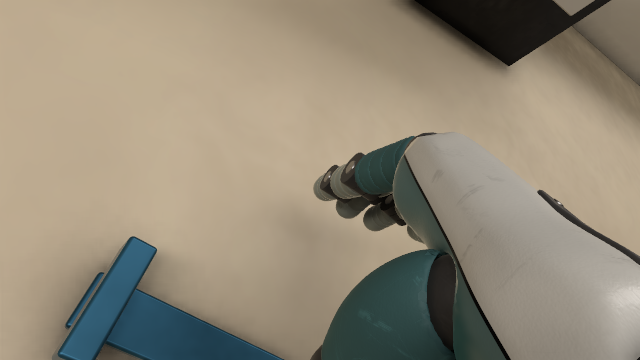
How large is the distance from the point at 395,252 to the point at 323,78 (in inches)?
6.72

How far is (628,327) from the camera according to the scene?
6.5cm

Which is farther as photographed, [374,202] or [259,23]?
[259,23]

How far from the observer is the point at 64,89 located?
25.2cm

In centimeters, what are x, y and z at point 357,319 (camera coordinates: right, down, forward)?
(0.9, 3.4, 10.3)

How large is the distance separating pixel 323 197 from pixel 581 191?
58.0 centimetres

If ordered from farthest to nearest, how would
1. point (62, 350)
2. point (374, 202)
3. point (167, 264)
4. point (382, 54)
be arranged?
point (382, 54) > point (167, 264) > point (374, 202) > point (62, 350)

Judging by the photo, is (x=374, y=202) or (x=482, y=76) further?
(x=482, y=76)

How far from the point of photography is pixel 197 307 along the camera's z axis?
24.7 centimetres

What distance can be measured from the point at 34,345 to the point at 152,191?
9.8 centimetres

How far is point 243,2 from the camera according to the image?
1.220 feet

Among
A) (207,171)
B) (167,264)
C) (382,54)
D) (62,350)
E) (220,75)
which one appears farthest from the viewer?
(382,54)

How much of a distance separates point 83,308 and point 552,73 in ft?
2.731

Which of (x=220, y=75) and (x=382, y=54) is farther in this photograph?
(x=382, y=54)

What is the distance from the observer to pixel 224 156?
298 mm

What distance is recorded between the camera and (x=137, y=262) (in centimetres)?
20.6

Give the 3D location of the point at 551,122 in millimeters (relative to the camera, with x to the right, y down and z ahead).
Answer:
(372, -92, 682)

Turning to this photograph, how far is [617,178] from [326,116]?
2.150 ft

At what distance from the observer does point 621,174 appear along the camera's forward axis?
78.3 centimetres

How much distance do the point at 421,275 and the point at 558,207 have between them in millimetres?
36

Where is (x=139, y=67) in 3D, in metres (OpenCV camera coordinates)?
(-0.122, -0.076, 0.287)

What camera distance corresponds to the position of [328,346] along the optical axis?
11.3cm

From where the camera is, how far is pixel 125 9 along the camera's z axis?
0.979 feet
